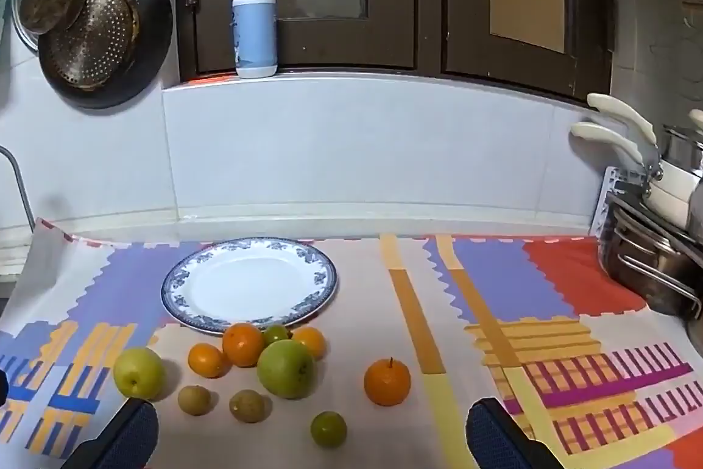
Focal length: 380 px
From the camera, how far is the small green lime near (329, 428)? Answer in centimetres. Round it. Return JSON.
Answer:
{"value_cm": 27}
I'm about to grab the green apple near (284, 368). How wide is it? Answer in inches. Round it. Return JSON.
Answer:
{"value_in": 2}
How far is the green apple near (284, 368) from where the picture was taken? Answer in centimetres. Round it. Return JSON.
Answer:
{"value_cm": 30}
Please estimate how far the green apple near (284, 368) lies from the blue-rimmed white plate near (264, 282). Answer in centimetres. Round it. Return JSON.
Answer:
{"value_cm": 19}
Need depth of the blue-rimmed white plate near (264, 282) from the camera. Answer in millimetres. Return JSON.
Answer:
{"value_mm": 473}
